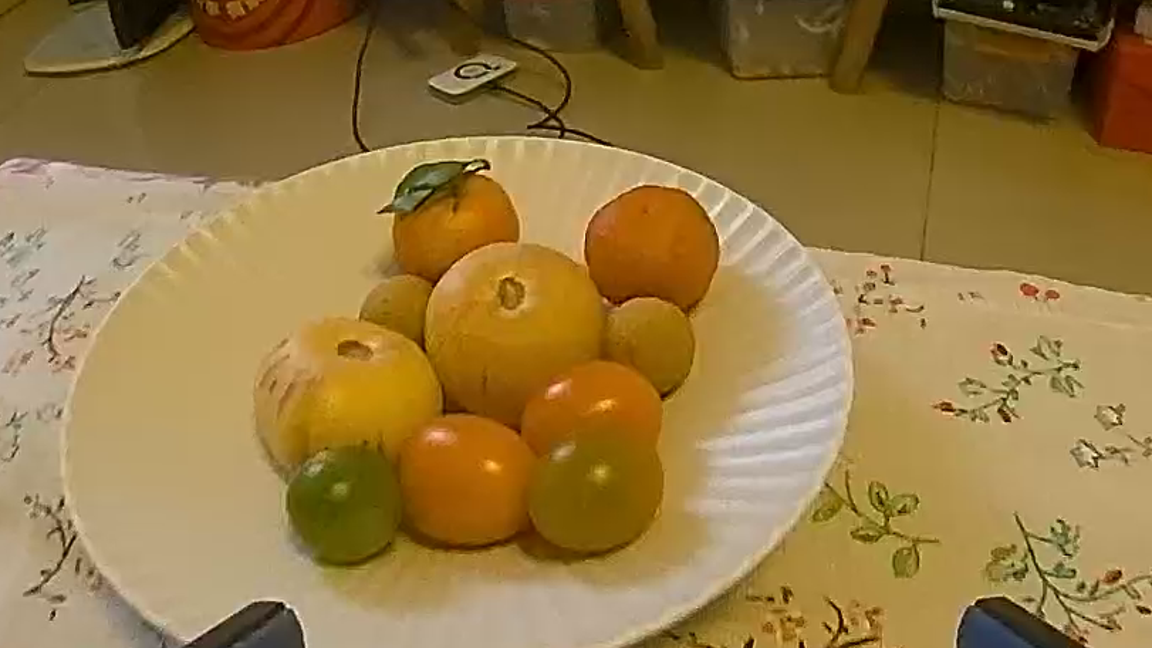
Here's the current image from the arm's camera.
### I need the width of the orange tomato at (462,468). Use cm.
3.2 cm.

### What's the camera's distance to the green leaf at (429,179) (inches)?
12.0 in.

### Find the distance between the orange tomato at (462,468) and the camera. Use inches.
9.8 in.

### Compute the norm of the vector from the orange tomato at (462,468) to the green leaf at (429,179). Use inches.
3.9 in.

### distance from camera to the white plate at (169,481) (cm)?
25.4 cm.

